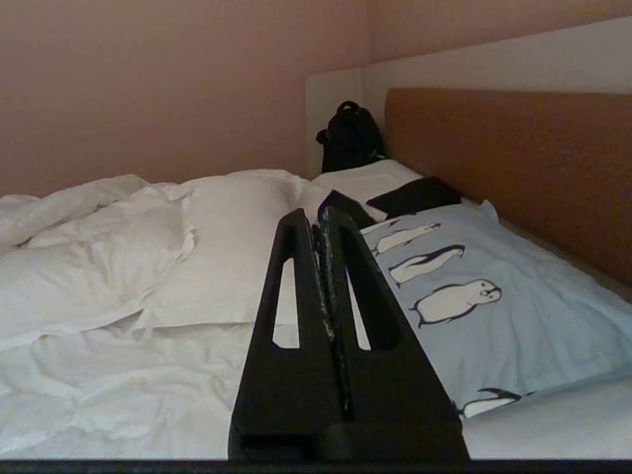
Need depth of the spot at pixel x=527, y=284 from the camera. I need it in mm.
576 millimetres
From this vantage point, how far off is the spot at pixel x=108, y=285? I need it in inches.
43 inches
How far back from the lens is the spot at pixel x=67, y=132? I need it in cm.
234 centimetres
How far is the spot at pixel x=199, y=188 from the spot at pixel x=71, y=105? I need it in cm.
146 centimetres
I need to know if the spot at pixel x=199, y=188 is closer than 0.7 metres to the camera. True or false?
false
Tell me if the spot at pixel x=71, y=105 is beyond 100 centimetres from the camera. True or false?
true
